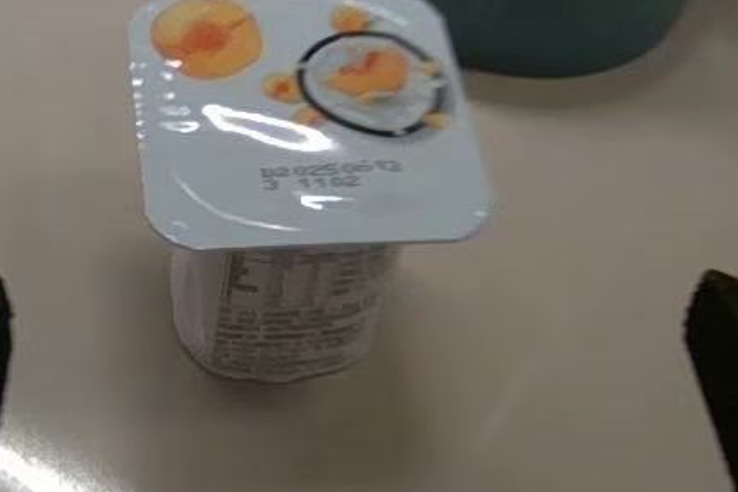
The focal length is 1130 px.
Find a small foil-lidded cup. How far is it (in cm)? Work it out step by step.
Position in the image: (308, 155)
Edges: (144, 197), (480, 160)
Apparent size = sqrt((480 - 144)^2 + (197 - 160)^2) = 338 px
True size ≈ 6.5 cm
Distance from the camera = focal length * true size / apparent size = 1130 * 6.5 / 338 = 21.7 cm
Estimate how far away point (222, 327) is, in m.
0.243
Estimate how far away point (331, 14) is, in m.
0.234
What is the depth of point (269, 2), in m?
0.234
